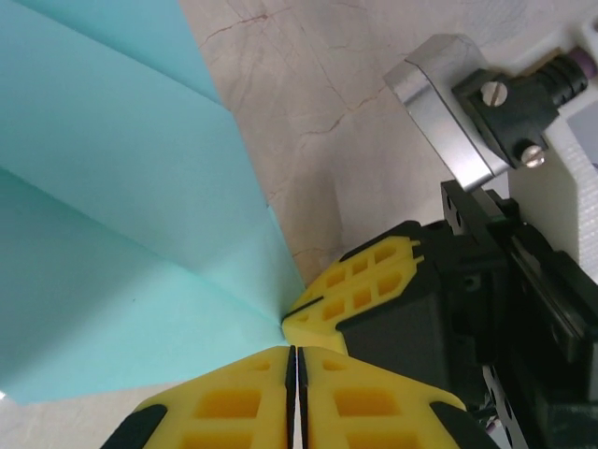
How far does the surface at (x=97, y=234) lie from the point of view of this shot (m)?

0.101 metres.

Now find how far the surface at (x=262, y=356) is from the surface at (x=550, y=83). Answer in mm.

92 millimetres.

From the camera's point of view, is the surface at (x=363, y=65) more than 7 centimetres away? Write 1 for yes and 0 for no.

1

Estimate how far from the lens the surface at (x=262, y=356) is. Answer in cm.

8.2 centimetres.

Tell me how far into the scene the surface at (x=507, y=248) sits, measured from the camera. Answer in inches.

4.9 inches.

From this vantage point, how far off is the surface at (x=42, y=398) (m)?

0.098 metres.

